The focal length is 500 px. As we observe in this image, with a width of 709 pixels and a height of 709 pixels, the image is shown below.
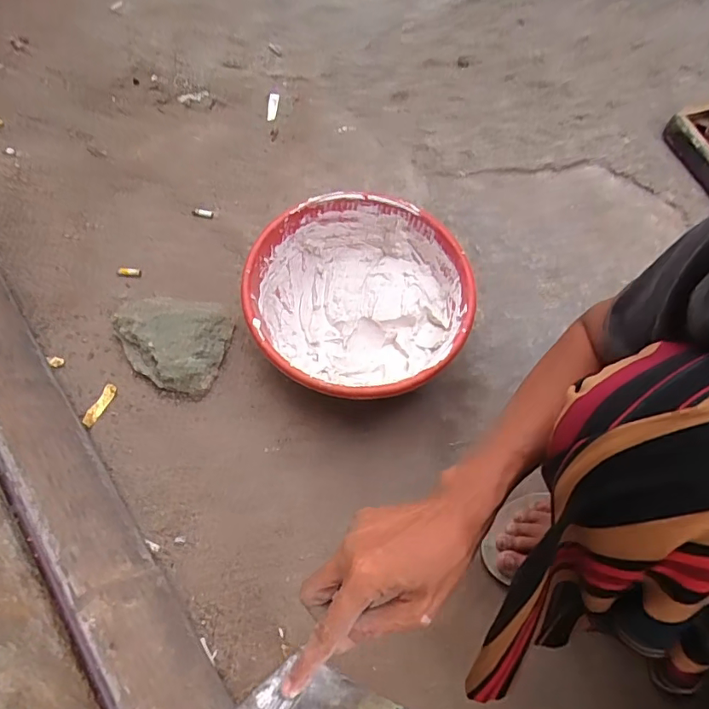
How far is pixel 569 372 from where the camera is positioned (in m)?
0.379

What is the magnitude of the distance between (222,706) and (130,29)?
3.451 ft

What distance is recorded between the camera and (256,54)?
0.856 m

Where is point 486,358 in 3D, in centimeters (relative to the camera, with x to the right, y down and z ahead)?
(16.9, 0.5, 64.5)

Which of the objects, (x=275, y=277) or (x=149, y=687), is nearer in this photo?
(x=149, y=687)

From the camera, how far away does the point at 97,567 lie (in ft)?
1.464

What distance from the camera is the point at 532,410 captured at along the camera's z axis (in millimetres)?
376

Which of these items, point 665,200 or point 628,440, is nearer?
point 628,440

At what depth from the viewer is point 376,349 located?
2.055 ft

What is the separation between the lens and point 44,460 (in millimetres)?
478

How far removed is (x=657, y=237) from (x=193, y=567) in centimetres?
76.5

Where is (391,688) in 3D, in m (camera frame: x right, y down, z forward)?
(0.036, 0.329, 0.494)

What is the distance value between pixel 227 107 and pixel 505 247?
502 millimetres

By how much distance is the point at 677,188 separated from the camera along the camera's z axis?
79.3cm

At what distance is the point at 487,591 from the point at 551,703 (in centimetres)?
10.7

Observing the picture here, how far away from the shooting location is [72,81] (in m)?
0.820

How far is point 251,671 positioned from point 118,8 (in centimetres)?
106.6

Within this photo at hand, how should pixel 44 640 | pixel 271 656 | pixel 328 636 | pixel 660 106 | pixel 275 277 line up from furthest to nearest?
pixel 660 106 > pixel 275 277 > pixel 271 656 > pixel 44 640 > pixel 328 636

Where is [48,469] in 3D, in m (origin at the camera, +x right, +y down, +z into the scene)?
(-0.290, 0.108, 0.475)

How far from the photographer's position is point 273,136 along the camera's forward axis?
0.796 meters

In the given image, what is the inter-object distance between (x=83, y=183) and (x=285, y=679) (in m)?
0.714

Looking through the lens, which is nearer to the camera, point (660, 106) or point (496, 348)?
point (496, 348)

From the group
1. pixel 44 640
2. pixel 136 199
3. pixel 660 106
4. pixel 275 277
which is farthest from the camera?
pixel 660 106
